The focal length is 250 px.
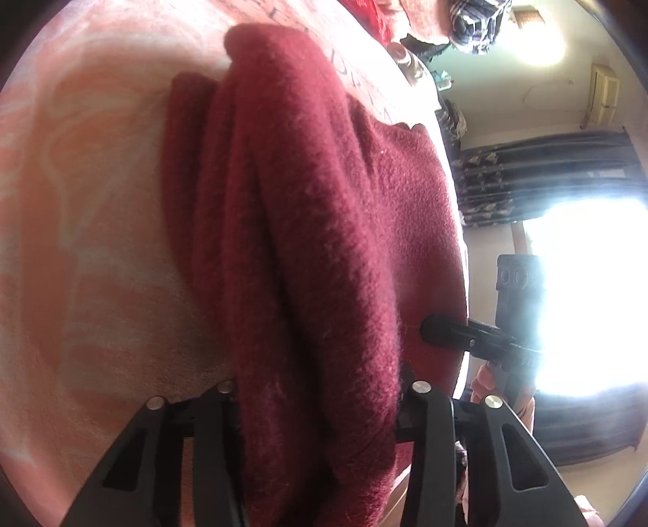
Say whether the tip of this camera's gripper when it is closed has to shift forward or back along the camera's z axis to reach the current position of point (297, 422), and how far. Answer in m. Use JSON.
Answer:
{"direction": "back", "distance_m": 0.059}

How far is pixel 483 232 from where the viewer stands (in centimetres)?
201.0

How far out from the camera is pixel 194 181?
0.09m

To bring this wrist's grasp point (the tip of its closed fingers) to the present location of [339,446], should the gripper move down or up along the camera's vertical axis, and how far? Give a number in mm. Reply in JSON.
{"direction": "down", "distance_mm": 24}

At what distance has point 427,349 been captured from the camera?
0.530 ft

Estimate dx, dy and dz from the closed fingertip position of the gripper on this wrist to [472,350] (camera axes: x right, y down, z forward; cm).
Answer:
(10.4, 1.7, 1.6)

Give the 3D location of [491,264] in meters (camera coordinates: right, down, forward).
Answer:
(1.565, -0.106, 1.943)

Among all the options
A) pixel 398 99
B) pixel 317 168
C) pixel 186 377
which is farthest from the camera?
pixel 398 99

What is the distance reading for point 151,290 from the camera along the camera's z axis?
79 millimetres

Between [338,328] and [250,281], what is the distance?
28mm

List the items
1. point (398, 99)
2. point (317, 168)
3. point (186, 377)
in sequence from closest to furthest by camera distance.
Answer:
point (317, 168) → point (186, 377) → point (398, 99)

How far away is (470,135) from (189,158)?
3018 millimetres

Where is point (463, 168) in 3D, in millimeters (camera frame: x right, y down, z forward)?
(1448, -1105, 2106)

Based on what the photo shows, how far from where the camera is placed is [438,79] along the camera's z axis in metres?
1.22

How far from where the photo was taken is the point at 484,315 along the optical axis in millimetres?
1939

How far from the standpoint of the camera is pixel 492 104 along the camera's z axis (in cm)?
155.8

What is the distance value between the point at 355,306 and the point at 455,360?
14.2 centimetres

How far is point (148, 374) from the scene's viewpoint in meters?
0.07

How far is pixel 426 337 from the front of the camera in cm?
15.7

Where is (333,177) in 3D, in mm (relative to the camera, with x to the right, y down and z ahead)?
(3, -28, 68)

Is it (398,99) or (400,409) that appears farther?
(398,99)

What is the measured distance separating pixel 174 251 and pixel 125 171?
0.04 m

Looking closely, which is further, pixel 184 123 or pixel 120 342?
pixel 184 123

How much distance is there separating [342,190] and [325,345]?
0.04m

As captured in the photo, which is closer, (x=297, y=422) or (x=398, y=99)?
(x=297, y=422)

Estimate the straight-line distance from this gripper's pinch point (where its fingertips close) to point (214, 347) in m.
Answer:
0.06

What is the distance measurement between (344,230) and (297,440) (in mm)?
69
